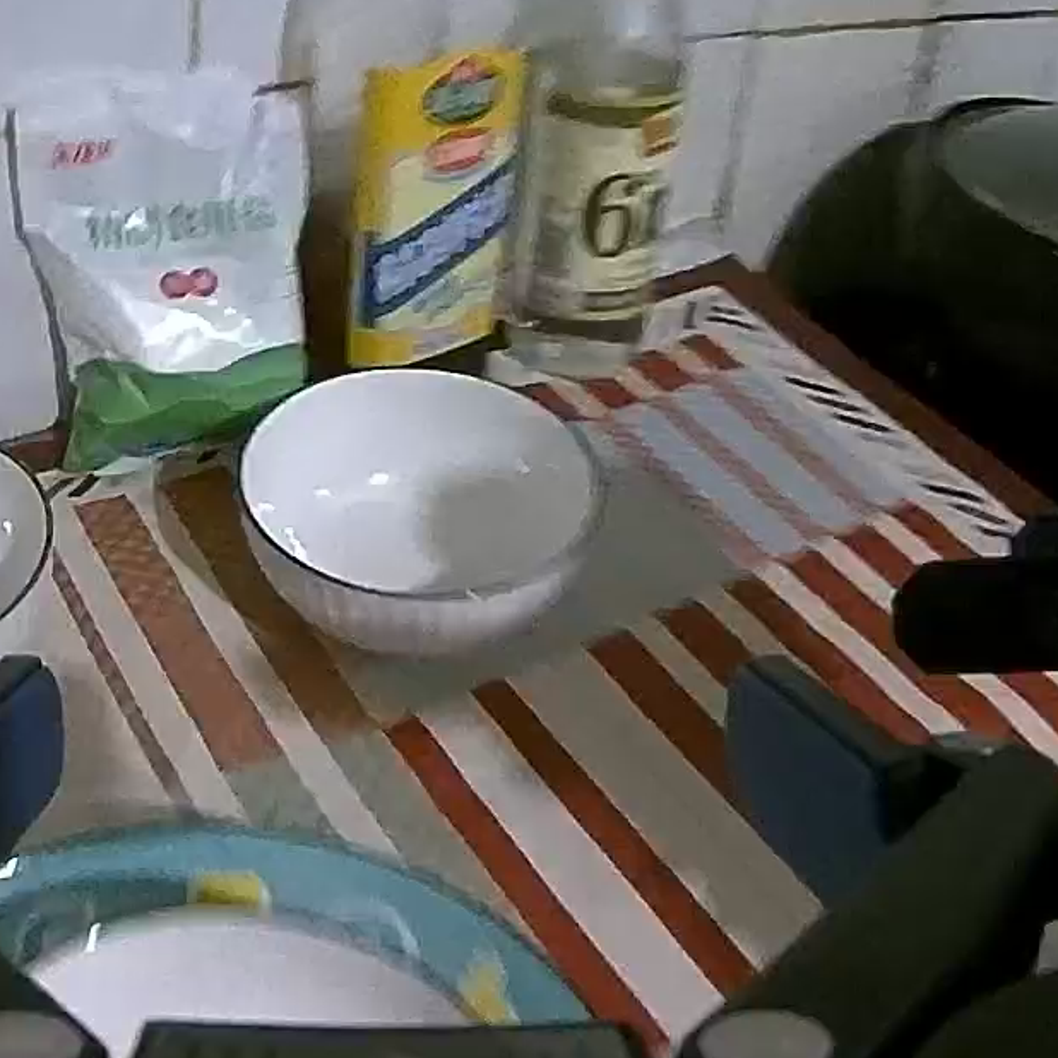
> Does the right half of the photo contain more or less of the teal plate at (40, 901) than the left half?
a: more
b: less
b: less
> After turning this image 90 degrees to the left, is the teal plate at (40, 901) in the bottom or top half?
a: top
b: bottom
b: bottom
